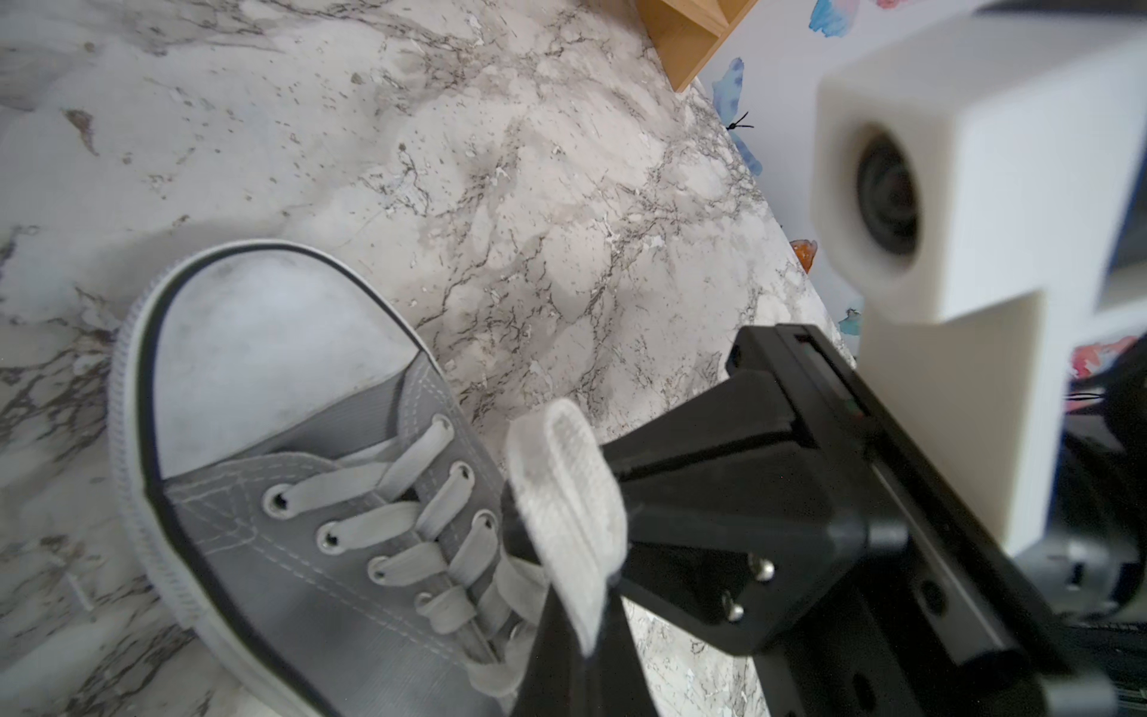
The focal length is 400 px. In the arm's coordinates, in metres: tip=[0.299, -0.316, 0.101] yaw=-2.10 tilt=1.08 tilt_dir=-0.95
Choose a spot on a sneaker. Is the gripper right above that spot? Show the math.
Sneaker: at (308, 479)
Where the gripper would land: (442, 589)
Gap right in the picture ~ -0.057 m
Gap up in the picture ~ 0.024 m
Picture right, in the arm's axes = (cos(yaw), sin(yaw)) = (cos(-2.10), sin(-2.10)) = (-0.505, -0.863)
Picture up, in the arm's axes = (-sin(yaw), cos(yaw)) = (0.863, -0.505)
Move = gap right * picture right + gap up * picture up = -0.057 * (-0.505, -0.863) + 0.024 * (0.863, -0.505) = (0.049, 0.037) m
Target = tip + move = (0.299, -0.316) + (0.049, 0.037) = (0.348, -0.279) m
Distance to move = sqrt(0.049**2 + 0.037**2) = 0.061 m
Lined up (within 0.02 m)? 0.061 >= 0.02, so no
